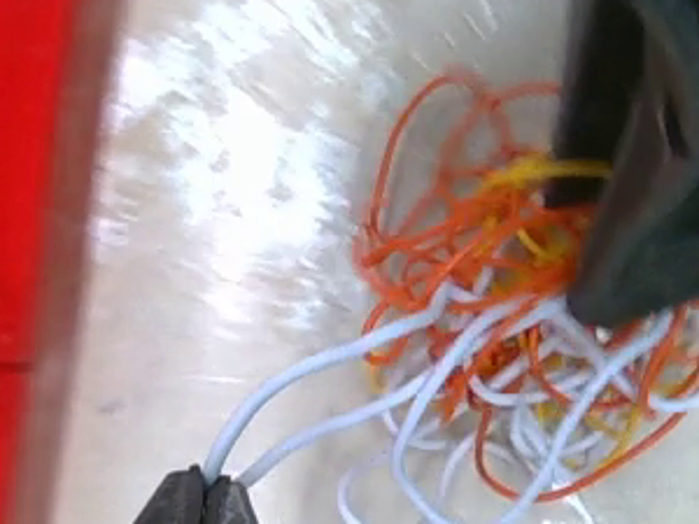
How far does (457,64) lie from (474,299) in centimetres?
7.0

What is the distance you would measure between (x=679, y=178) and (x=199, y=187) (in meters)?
0.141

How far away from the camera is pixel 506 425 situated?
9.31 inches

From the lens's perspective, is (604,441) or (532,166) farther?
(604,441)

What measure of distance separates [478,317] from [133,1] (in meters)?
0.127

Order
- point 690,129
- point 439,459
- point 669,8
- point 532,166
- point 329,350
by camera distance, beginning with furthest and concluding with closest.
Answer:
point 439,459
point 329,350
point 532,166
point 690,129
point 669,8

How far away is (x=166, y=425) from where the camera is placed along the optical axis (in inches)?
9.47

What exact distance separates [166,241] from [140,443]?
56 mm

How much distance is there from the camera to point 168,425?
0.789 ft

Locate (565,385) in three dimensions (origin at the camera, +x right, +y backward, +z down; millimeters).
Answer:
(51, -221, 30)

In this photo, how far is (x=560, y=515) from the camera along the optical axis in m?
0.238

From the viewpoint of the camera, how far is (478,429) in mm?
235

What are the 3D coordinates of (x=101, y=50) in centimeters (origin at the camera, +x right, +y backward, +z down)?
(-6.8, -24.6, -5.7)

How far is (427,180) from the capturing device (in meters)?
0.243

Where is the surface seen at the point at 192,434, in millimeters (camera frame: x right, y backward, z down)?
(-43, -240, 47)

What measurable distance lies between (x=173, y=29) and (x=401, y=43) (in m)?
0.061

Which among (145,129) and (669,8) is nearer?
(669,8)

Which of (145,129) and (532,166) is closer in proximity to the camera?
(532,166)

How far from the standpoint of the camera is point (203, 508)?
12.1 centimetres

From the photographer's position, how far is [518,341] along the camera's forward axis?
216 mm

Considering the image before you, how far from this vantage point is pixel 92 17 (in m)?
0.247

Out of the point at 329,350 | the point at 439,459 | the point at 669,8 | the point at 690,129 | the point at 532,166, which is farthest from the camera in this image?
the point at 439,459
